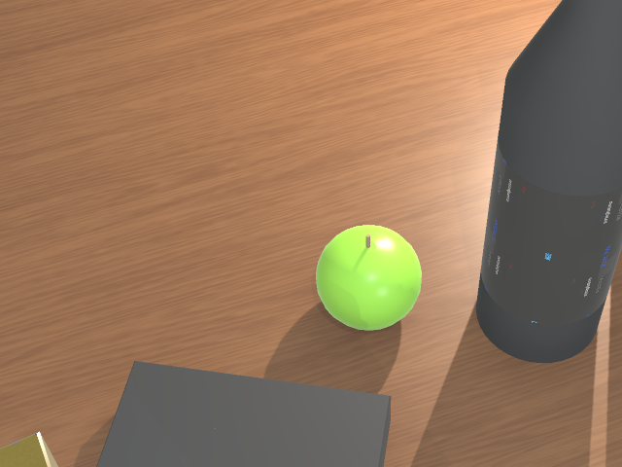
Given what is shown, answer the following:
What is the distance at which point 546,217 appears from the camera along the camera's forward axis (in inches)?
19.43

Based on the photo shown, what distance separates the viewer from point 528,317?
1.836ft

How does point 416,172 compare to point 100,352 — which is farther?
point 416,172

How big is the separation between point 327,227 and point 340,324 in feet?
0.27

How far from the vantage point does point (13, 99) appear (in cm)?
77.4

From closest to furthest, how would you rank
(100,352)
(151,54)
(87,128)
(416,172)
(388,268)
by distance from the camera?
(388,268) < (100,352) < (416,172) < (87,128) < (151,54)

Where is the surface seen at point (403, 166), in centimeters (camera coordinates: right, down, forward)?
(6.7, -4.8, 70.3)

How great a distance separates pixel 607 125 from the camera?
44.5 cm

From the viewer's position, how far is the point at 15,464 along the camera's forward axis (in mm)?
252

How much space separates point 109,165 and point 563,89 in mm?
383

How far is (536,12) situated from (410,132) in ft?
0.59

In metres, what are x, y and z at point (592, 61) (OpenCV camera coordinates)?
(0.125, -0.076, 0.433)

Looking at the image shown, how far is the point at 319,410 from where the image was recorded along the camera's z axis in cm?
54.4

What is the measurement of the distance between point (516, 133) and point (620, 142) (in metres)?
0.05

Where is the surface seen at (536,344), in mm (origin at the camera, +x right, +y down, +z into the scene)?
(134, 66, 577)

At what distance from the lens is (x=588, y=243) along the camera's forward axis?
50.5 cm

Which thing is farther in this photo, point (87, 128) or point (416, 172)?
point (87, 128)

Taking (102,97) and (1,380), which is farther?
(102,97)

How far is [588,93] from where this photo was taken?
0.44 metres

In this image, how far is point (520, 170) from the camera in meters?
0.48

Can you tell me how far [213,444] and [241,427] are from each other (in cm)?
1.8

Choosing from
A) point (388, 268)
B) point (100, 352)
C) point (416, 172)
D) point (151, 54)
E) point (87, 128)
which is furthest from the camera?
point (151, 54)

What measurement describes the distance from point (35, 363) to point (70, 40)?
32.3cm
